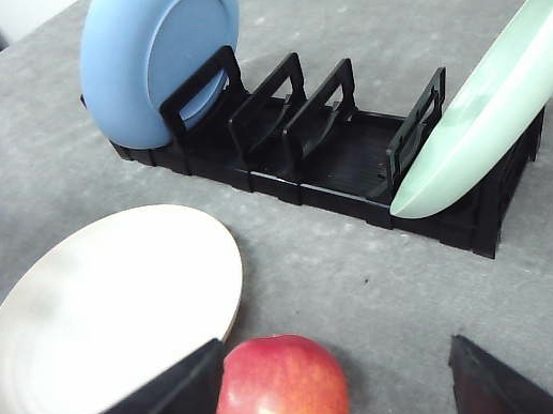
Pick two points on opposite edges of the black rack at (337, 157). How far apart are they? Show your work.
Real size ≈ 12.8 cm
Edges: (310, 204), (349, 60)
Size in the image = √((349 − 310)² + (204 − 60)²) = 149 px
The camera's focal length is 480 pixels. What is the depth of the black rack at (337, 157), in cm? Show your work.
Distance = focal length × real size / size in the image = 480 × 12.8 / 149 = 41.2 cm
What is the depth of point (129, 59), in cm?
37.5
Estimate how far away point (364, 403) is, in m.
0.300
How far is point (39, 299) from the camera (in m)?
0.411
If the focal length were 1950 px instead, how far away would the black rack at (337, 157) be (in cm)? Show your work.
Distance = focal length × real size / size in the image = 1950 × 12.8 / 149 = 167.5 cm
